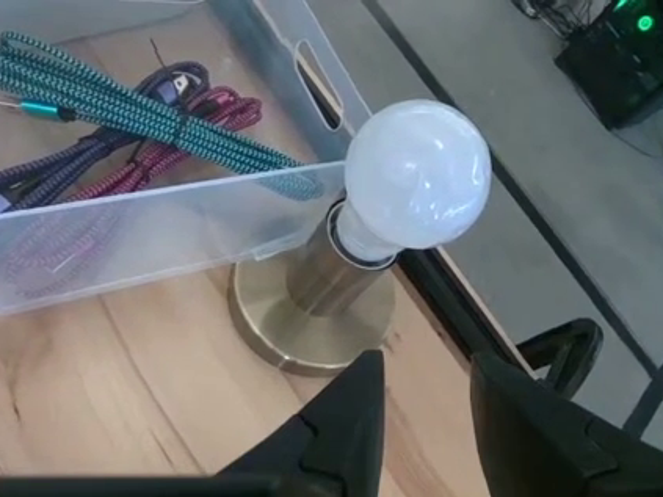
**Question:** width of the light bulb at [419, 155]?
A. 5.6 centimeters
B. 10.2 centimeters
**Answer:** A

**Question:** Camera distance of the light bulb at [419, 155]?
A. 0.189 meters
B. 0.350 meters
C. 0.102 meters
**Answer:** A

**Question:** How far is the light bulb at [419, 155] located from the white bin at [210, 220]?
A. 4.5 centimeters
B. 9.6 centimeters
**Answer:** B

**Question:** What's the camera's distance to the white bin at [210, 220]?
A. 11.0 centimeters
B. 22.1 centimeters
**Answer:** B

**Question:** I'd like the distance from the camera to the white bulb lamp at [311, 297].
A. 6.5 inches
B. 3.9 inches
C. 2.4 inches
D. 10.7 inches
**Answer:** D

